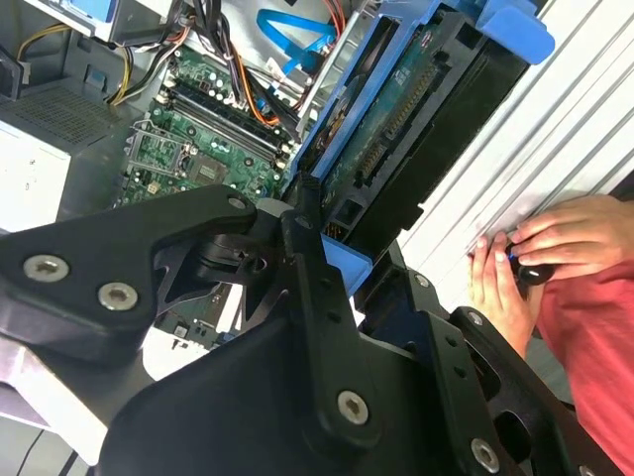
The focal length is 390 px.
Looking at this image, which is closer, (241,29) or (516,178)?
(241,29)

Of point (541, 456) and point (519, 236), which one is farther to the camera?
point (519, 236)

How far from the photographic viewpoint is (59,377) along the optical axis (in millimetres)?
62

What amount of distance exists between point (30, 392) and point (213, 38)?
0.362 meters

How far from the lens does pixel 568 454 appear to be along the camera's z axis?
0.269 ft

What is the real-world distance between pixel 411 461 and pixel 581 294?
2.436 feet

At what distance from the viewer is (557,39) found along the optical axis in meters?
0.415

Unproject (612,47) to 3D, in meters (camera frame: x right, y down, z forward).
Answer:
(0.316, -0.200, 0.412)

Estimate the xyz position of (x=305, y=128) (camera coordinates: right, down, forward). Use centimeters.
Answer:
(-1.0, -10.7, 39.5)

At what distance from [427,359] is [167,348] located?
39.5cm

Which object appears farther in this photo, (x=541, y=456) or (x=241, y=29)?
(x=241, y=29)

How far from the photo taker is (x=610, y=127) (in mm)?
453

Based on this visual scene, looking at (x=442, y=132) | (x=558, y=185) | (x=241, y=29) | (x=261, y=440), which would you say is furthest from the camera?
(x=558, y=185)

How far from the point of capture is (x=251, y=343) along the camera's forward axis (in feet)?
0.255

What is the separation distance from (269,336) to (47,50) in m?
0.477

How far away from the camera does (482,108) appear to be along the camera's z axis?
0.106 metres

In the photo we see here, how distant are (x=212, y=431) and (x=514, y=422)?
0.257 feet

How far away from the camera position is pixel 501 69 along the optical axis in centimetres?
10.1

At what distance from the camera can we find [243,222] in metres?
0.114

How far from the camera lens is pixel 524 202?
507mm

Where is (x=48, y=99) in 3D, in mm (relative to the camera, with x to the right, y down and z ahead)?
(-267, -135, 386)

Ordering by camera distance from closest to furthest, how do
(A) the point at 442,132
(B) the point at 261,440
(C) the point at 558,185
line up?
1. (B) the point at 261,440
2. (A) the point at 442,132
3. (C) the point at 558,185

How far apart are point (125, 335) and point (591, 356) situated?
780 mm
